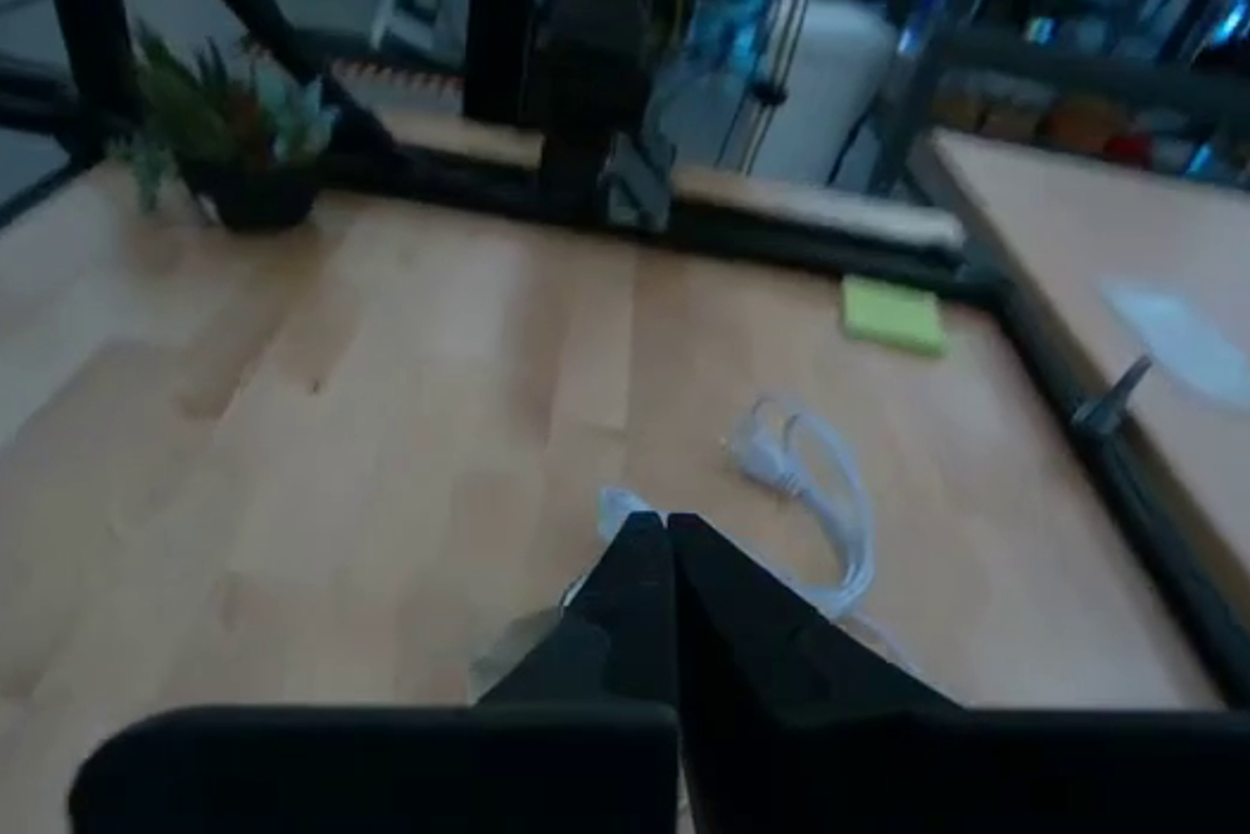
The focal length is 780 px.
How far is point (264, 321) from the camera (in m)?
0.481
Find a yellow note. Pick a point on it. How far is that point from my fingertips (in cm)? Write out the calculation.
Where the fingertips would meet: at (663, 542), depth ≈ 10.9 cm
Yellow note: at (892, 314), depth ≈ 60.4 cm
Forward = object depth - fingertip depth = 60.4 - 10.9 = 49.5 cm
Right of the fingertips ≈ 22.7 cm
Down from the fingertips ≈ -9.4 cm
Distance = √(forward² + right² + down²) = √(49.5² + 22.7² + (-9.4)²) = 55.3 cm
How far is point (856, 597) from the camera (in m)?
0.386
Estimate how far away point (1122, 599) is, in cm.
41.7
